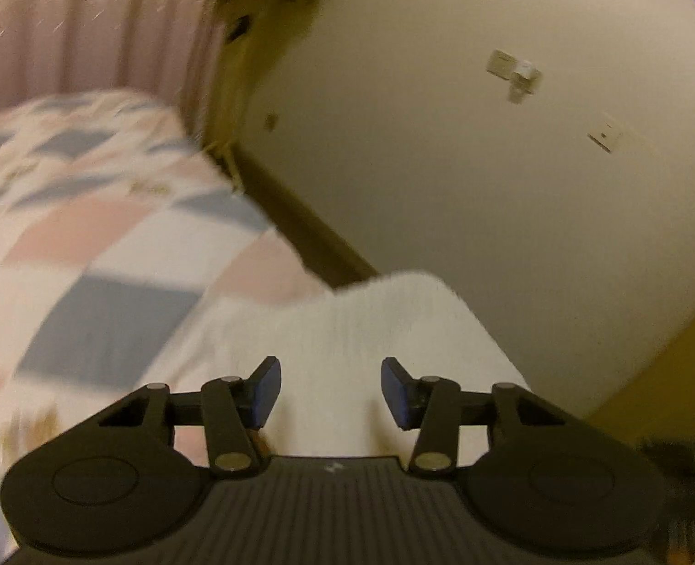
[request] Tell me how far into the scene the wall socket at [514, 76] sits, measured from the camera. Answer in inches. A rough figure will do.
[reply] 34 in
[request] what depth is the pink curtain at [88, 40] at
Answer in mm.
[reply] 817 mm
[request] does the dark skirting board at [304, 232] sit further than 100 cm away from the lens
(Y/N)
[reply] Y
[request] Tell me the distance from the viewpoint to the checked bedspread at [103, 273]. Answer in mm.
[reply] 287 mm
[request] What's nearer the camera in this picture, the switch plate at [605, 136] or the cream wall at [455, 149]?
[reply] the switch plate
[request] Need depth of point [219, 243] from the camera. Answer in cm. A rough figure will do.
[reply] 39 cm
